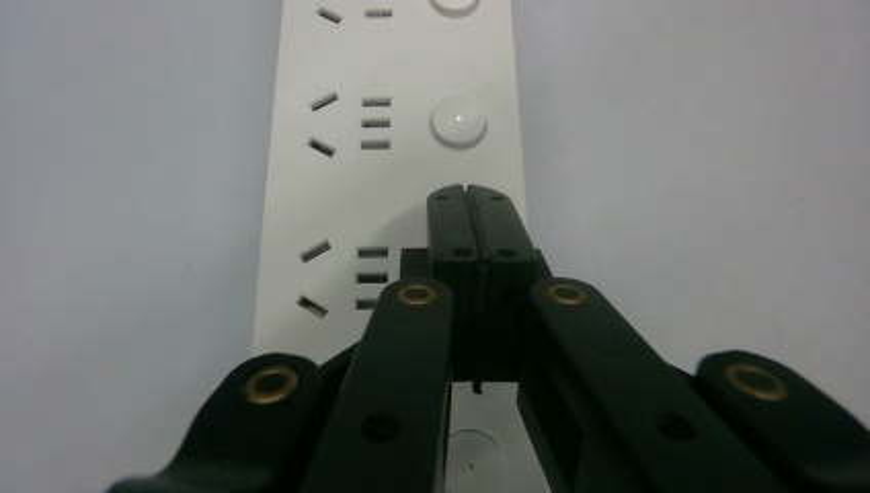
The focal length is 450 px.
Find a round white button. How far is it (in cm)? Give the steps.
Location: (458, 122)
Endpoints: (431, 121), (485, 121)
Size in pixels = 485 - 431 = 54 px
Physical size ≈ 1.5 cm
Depth = focal length × physical size / size in pixels = 450 × 1.5 / 54 = 12.5 cm
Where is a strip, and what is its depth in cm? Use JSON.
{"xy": [397, 155], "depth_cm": 12.1}
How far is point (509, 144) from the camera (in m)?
0.12
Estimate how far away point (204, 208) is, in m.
0.15
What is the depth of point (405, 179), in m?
0.12
